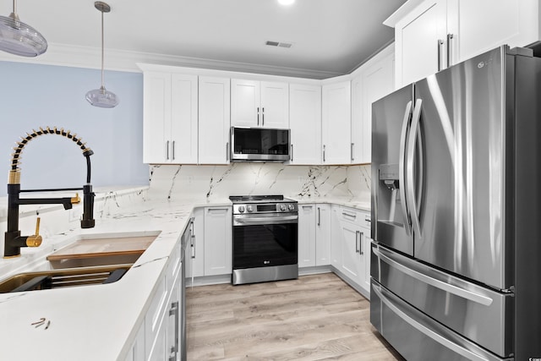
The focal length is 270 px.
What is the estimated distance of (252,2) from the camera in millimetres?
2305

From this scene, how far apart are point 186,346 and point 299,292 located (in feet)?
4.12

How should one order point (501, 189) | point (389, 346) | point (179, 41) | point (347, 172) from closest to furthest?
point (501, 189), point (389, 346), point (179, 41), point (347, 172)

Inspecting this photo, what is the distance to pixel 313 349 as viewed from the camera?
186 cm

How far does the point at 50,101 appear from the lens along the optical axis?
3.16 meters

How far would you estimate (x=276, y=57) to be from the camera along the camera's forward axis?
337 centimetres

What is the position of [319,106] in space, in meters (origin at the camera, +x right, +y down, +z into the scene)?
(0.63, -0.95, 3.48)

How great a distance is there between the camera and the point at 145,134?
120 inches

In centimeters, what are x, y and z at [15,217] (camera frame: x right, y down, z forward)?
(-95, 14, 100)

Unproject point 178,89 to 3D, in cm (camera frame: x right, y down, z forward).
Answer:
(-106, -105, 311)

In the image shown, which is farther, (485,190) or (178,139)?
(178,139)

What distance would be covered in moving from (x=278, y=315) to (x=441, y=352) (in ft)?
4.15

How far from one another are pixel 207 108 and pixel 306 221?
178 cm

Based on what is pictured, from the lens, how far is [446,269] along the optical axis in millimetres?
1345

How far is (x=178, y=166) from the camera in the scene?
3.45 metres

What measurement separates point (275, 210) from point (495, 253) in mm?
2104

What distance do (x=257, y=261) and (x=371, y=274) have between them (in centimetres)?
134

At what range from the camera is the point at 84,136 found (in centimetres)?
325

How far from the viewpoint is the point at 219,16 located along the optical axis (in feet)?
8.26

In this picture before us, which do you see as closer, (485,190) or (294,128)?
(485,190)

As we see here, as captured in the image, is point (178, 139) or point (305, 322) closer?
point (305, 322)

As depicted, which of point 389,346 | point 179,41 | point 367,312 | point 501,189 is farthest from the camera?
point 179,41

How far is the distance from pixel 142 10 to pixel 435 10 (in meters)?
2.37
